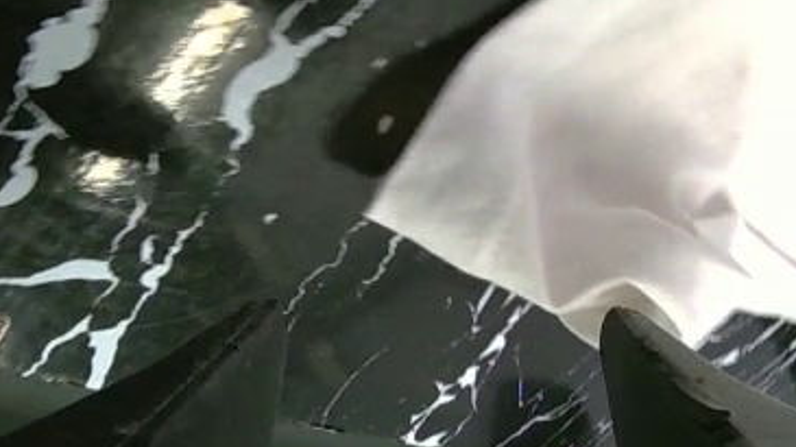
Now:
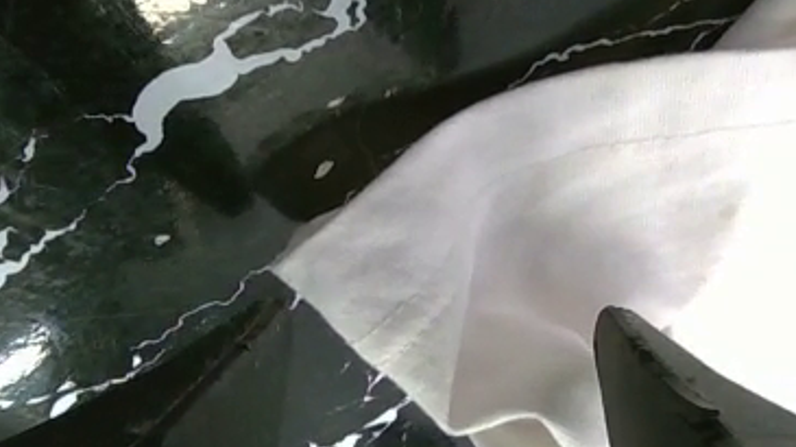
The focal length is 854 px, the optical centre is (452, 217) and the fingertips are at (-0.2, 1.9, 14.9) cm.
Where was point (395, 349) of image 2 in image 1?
[487, 252]
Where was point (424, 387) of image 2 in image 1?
[521, 276]
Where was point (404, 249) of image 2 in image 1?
[469, 165]
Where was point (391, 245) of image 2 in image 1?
[457, 164]
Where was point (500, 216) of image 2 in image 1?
[541, 123]
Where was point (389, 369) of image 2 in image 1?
[487, 271]
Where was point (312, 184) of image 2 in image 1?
[379, 139]
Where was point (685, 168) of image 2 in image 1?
[692, 41]
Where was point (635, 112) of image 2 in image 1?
[631, 2]
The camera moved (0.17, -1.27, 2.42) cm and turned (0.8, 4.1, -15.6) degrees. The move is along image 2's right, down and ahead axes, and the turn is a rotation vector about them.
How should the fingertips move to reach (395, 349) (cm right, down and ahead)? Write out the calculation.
In image 1: (487, 252)
Lens distortion: small
Corrected for the turn = (487, 252) rotated by (-0.8, -4.1, 15.6) degrees = (414, 264)
Shift in y = 264 - 349 = -85 px
Pixels from centre = 264 - 217 = 47 px
Depth = (focal length * move down - pixels from centre * move ahead) / shift = (854 * (-1.27) - 47 * 2.42) / (-85) = (-1084.58 - 113.74) / (-85) = -1198.32 / (-85) = 14.1 cm
Right of the camera = (x - centre x) * depth / focal length = (395 - 452) * 14.1 / 854 = -0.9 cm
Down from the camera = (y - centre y) * depth / focal length = (349 - 217) * 14.1 / 854 = 2.2 cm
From the fingertips = (right, down, depth) - fingertips = (-0.9, 2.2, 14.1) - (-0.2, 1.9, 14.9) = (-0.7, 0.3, -0.8) cm
If I closed now, would that point be between the fingertips? yes
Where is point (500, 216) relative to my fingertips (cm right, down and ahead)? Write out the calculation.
In image 1: (541, 123)
Lens distortion: small
Corrected for the turn = (541, 123) rotated by (-0.8, -4.1, 15.6) degrees = (500, 154)
Shift in y = 154 - 216 = -62 px
Pixels from centre = 154 - 217 = -63 px
Depth = (focal length * move down - pixels from centre * move ahead) / shift = (854 * (-1.27) - (-63) * 2.42) / (-62) = (-1084.58 - (-152.46)) / (-62) = -932.12 / (-62) = 15.0 cm
Right of the camera = (x - centre x) * depth / focal length = (500 - 452) * 15.0 / 854 = 0.8 cm
Down from the camera = (y - centre y) * depth / focal length = (216 - 217) * 15.0 / 854 = 0.0 cm
From the fingertips = (right, down, depth) - fingertips = (0.8, 0.0, 15.0) - (-0.2, 1.9, 14.9) = (1.0, -1.9, 0.1) cm
If I closed now, would that point be between the fingertips? no
